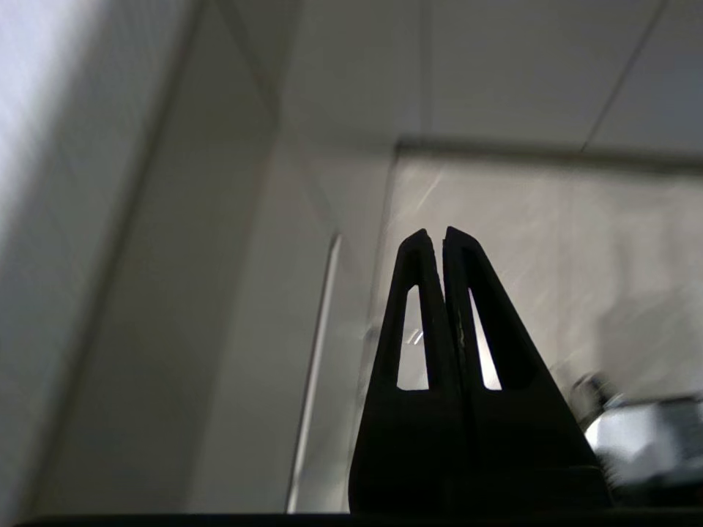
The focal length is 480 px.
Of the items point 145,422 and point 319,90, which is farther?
point 319,90

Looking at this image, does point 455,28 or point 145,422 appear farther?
point 455,28

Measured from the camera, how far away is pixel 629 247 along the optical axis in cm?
91.7

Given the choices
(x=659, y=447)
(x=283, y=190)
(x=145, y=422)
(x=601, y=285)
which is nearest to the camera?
(x=145, y=422)

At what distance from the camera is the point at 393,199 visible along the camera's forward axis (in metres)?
1.012

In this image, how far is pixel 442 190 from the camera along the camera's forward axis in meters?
1.006

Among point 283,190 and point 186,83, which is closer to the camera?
point 186,83

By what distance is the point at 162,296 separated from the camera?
0.230m

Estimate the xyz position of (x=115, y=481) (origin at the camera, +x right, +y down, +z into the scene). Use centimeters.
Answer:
(-10.0, 9.3, 20.8)

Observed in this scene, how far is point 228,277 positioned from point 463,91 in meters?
0.660

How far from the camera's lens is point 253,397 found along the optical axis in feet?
1.121

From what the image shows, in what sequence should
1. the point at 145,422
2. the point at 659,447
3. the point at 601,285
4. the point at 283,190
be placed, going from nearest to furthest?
the point at 145,422 < the point at 283,190 < the point at 659,447 < the point at 601,285

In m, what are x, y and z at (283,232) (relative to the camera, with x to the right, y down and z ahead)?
(-0.054, -0.024, 0.376)

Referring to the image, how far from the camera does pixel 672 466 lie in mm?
589

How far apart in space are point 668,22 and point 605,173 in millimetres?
398

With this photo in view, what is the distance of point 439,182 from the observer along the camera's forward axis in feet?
3.324

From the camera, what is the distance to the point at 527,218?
96.4 cm

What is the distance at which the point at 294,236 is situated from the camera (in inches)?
15.74

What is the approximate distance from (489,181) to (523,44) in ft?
1.122

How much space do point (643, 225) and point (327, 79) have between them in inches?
30.98

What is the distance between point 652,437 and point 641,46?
559 mm

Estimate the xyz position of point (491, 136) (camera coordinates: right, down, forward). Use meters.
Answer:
(0.272, -0.249, 0.912)

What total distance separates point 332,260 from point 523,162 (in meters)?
0.663
